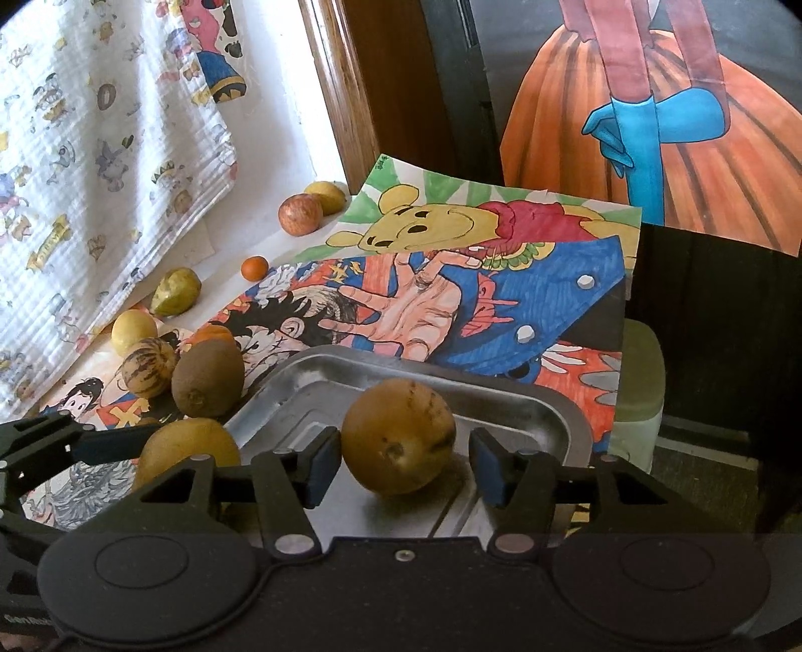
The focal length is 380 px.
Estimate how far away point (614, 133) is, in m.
0.467
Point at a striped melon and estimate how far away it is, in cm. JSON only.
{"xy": [149, 365], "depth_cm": 24.7}
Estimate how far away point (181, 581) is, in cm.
4.1
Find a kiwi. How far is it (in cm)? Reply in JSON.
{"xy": [210, 374], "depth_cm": 20.7}
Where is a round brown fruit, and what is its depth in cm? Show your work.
Location: (399, 429)
Edges: (346, 465), (448, 408)
Span in the image = √((448 − 346)² + (465 − 408)²) = 117 px
True span ≈ 4.2 cm
Distance from the camera = focal length × true span ÷ span in the image = 380 × 4.2 ÷ 117 = 13.6 cm
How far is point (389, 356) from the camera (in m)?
0.228
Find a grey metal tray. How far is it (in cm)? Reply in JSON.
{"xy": [310, 392], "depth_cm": 23.6}
